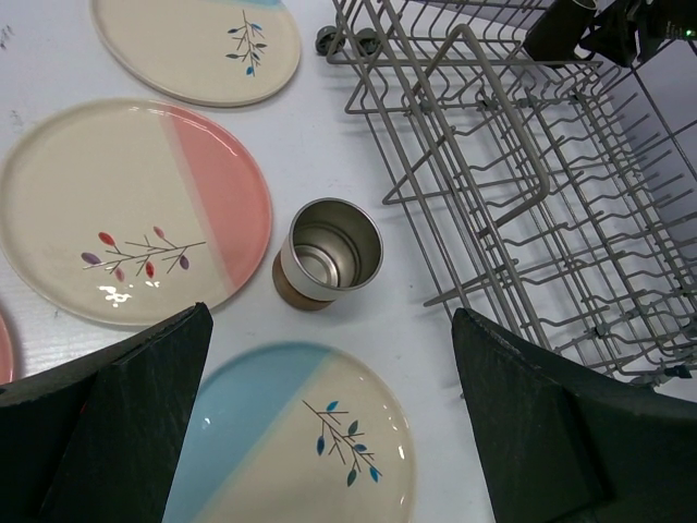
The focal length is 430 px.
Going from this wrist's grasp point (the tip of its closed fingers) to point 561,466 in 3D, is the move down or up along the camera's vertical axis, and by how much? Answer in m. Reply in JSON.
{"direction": "down", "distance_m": 0.018}

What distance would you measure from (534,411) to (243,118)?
1.370ft

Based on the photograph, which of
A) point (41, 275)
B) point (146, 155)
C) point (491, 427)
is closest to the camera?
point (491, 427)

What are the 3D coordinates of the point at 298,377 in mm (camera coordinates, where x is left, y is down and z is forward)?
(40, 95, 359)

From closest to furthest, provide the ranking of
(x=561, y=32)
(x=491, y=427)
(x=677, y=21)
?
(x=491, y=427), (x=677, y=21), (x=561, y=32)

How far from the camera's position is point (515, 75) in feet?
1.96

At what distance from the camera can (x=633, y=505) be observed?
0.06 m

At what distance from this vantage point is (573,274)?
0.51 m

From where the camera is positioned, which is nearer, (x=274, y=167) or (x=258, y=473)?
(x=258, y=473)

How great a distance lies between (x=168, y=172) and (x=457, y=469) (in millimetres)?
377

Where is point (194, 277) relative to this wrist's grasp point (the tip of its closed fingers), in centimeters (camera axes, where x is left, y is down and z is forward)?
(12.1, -0.7, 20.6)

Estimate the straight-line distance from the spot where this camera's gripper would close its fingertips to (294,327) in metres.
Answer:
0.24

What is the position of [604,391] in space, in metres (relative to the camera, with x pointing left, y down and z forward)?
(-0.047, 0.023, 0.077)

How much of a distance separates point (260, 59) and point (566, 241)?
0.42 meters

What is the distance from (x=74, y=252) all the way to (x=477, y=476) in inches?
15.74

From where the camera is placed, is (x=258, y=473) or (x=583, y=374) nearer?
(x=583, y=374)

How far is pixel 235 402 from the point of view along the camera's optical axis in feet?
1.09

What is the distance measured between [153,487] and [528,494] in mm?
89

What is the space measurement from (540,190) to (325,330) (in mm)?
217

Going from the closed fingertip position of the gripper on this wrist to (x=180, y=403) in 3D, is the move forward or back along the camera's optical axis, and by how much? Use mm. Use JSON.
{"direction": "back", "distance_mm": 26}

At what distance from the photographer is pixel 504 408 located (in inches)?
4.01

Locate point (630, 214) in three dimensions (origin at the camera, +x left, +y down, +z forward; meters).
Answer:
(-0.390, -0.069, 0.582)

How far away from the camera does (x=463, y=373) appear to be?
138 millimetres

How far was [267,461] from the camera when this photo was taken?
1.073 ft

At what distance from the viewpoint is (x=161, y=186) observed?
37.1 centimetres

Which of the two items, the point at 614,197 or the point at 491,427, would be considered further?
the point at 614,197

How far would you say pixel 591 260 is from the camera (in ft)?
1.75
